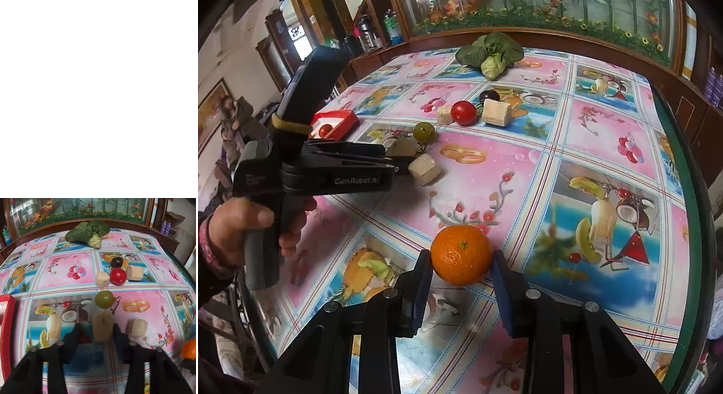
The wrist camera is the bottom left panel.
[request] Planning a pinch grasp on the green fruit at [104, 298]: how wide is it? Roughly is fine.
[reply] Just about 1 inch.
